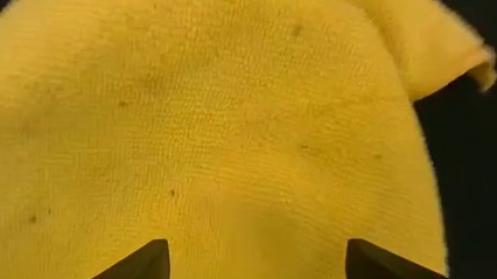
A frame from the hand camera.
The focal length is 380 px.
how far forward along the gripper's pointing direction is the crumpled yellow towel at pixel <200, 132> relative to the finger tips
Roughly is fine. Answer in a sentence. The approach depth from the fingertips to the crumpled yellow towel at pixel <200, 132> is about 1 inch.
Please say if the crumpled yellow towel at pixel <200, 132> is on the left or right of the tool. Answer in a sentence. The side of the gripper that the crumpled yellow towel at pixel <200, 132> is on is the left.
